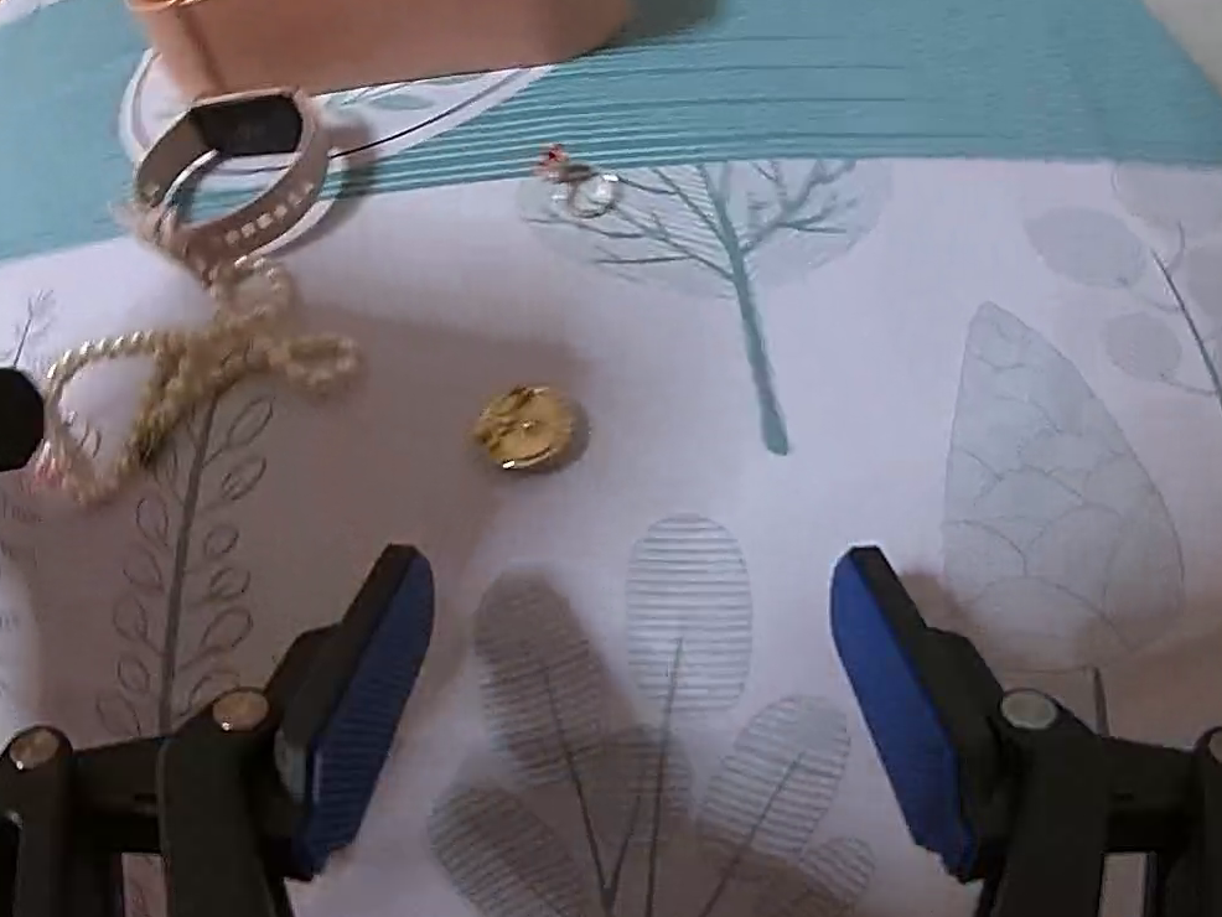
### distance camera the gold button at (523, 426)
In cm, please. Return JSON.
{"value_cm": 15.1}

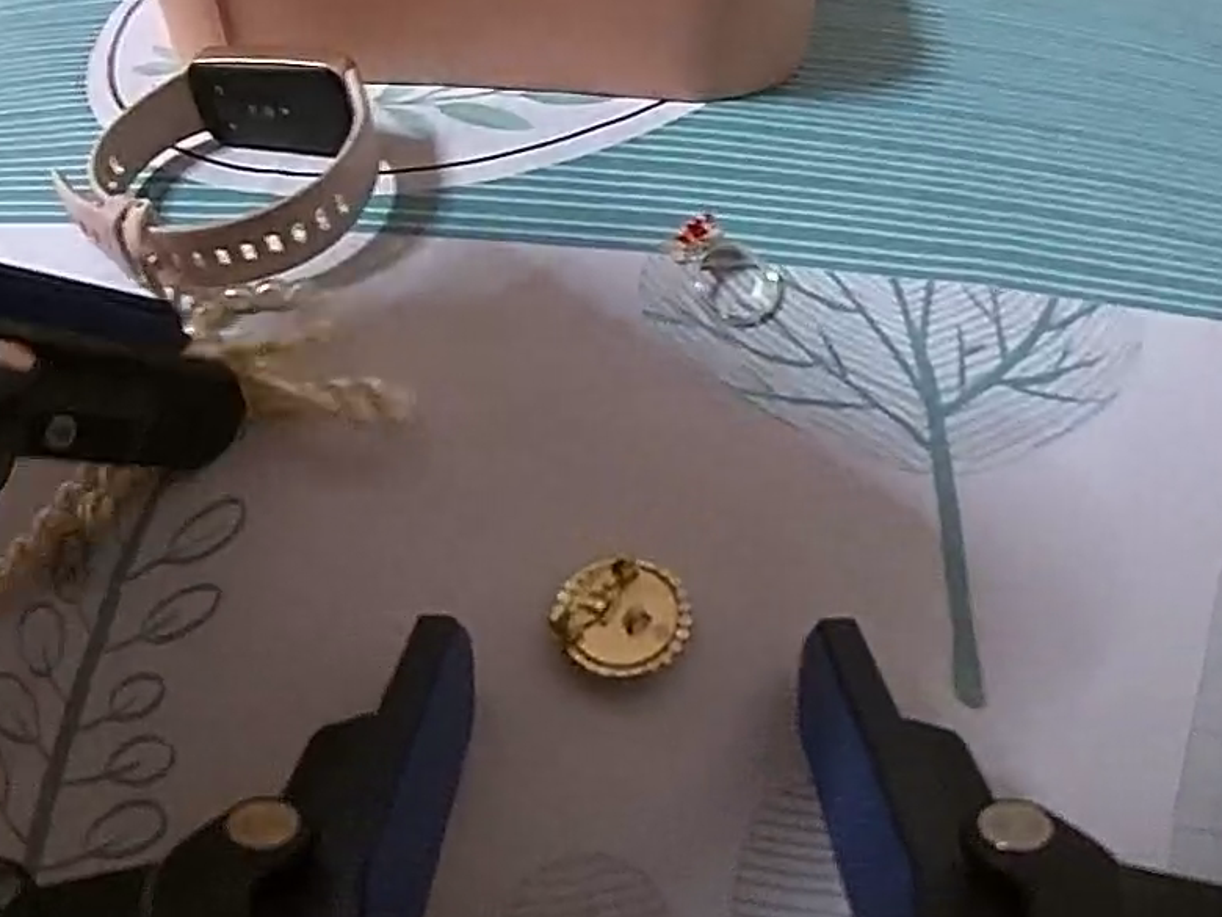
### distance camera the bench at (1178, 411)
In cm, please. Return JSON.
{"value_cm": 15.8}

